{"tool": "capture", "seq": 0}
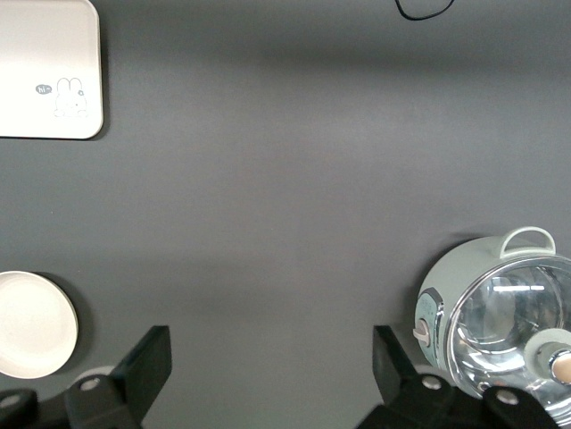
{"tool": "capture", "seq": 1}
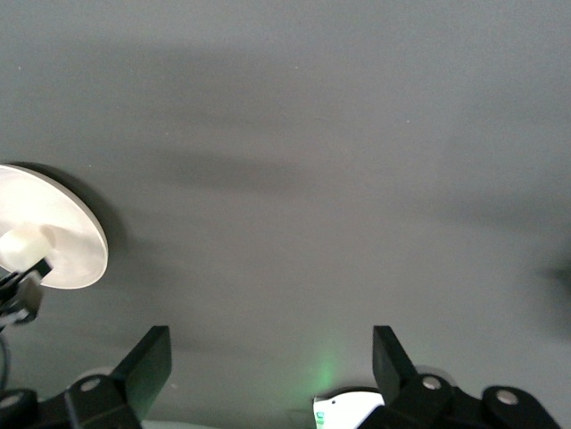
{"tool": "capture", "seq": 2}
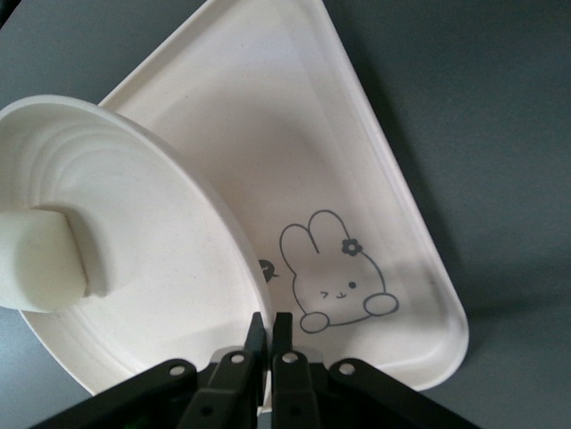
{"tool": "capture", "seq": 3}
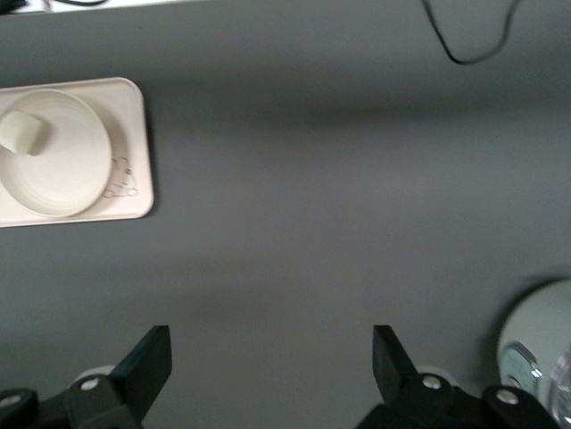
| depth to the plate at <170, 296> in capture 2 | 19.0 cm. |
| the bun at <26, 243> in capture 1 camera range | 46.1 cm. |
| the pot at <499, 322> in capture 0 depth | 54.1 cm. |
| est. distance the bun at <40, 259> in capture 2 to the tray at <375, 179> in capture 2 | 18.1 cm. |
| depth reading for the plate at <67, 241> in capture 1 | 46.8 cm. |
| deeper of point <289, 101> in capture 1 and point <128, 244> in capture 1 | Point <128, 244> in capture 1. |
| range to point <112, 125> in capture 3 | 55.4 cm. |
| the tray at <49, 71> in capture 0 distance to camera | 56.4 cm. |
